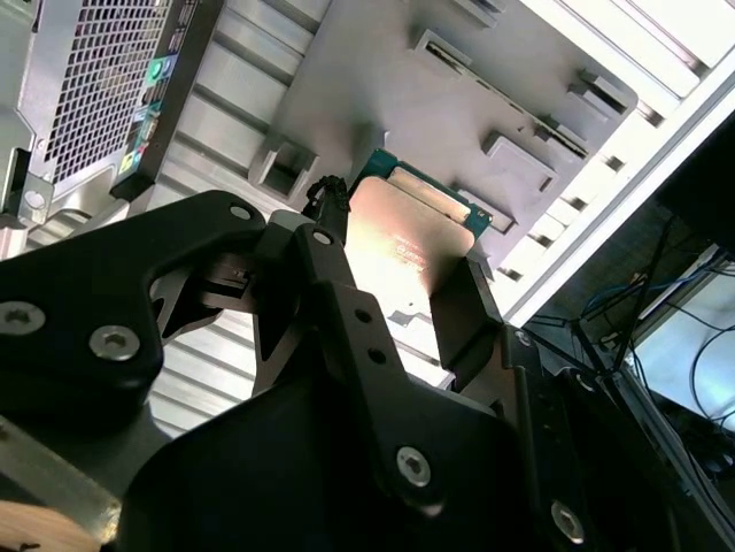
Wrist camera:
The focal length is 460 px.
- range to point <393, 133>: 0.336 m
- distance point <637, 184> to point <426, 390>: 0.349 m
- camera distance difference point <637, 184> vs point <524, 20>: 0.061 m
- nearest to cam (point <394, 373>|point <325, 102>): point <394, 373>
